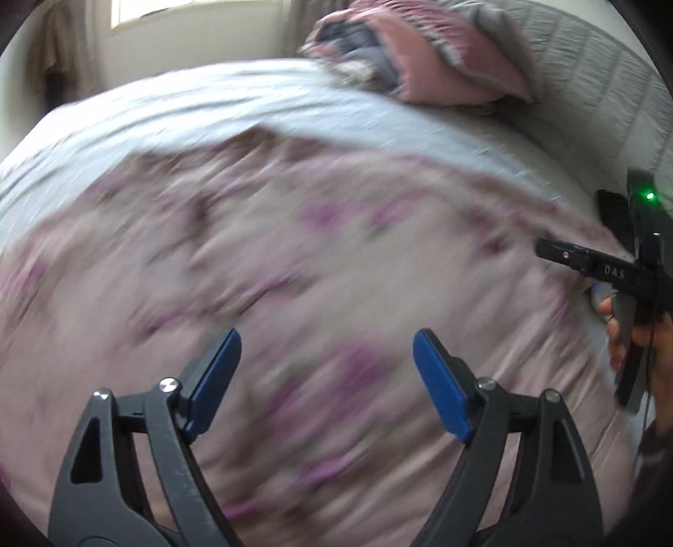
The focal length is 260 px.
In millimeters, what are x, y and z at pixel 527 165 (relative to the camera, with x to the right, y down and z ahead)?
(499, -253, 460)

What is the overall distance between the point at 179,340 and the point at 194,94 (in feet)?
2.054

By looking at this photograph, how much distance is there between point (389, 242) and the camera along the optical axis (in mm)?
196

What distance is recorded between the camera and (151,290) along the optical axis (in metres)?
0.145

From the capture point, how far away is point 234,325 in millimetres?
141

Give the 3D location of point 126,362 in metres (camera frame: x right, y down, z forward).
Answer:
(-0.116, 0.055, 0.111)

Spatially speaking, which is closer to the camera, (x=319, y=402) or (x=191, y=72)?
(x=319, y=402)

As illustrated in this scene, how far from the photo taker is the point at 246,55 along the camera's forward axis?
1.407m

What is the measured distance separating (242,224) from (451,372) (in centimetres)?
17.2

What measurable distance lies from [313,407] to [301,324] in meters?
0.049

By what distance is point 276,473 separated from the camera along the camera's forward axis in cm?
9.2

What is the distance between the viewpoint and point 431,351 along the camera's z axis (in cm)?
9.5

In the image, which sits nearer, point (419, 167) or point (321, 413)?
point (321, 413)

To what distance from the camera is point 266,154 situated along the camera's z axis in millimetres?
252

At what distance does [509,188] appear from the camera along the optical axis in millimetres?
275

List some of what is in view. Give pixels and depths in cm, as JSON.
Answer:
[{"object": "pink floral garment", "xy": [295, 261], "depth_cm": 17.6}]

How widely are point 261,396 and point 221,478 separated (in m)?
0.050
